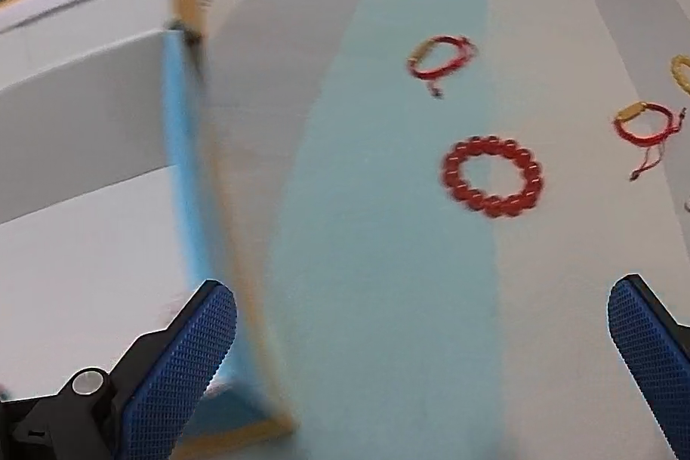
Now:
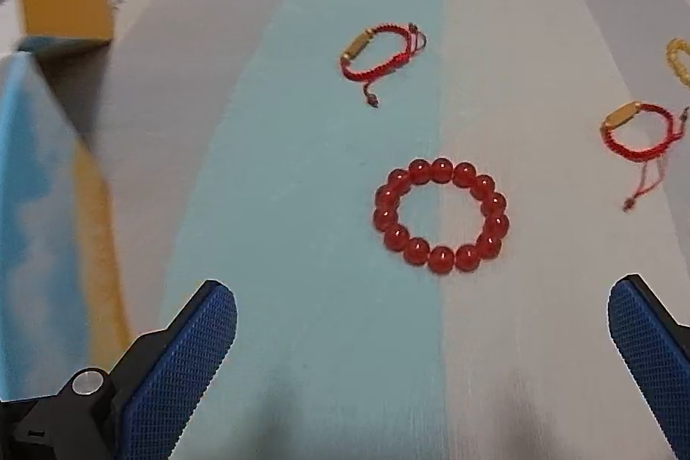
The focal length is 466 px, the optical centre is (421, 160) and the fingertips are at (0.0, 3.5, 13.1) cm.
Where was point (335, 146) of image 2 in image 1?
[408, 126]
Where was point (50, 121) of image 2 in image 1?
[194, 89]
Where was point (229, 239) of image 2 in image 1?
[329, 190]
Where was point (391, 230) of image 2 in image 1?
[456, 184]
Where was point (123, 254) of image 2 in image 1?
[235, 200]
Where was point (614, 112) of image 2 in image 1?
[624, 109]
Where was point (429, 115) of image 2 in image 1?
[481, 106]
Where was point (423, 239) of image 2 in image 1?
[479, 191]
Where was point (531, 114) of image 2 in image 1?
[559, 108]
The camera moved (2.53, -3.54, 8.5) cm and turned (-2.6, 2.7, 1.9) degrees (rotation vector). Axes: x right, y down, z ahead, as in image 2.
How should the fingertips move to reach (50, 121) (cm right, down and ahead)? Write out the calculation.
Same point in image 1: (194, 89)
Lens distortion: too large to triangulate
Depth by eye ≈ 18.2 cm
Right of the camera ≈ -19.0 cm
Down from the camera ≈ -2.0 cm
Offset = (right, down, depth) - fingertips = (-19.0, -2.0, 18.2) - (0.0, 3.5, 13.1) = (-19.0, -5.5, 5.1) cm
Between the fingers? no
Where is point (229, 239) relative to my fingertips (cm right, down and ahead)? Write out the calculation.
Same point in image 1: (329, 190)
Lens distortion: too large to triangulate
Depth by eye ≈ 24.1 cm
Right of the camera ≈ -10.7 cm
Down from the camera ≈ 4.4 cm
Offset = (right, down, depth) - fingertips = (-10.7, 4.4, 24.1) - (0.0, 3.5, 13.1) = (-10.7, 0.9, 11.0) cm
Between the fingers? no
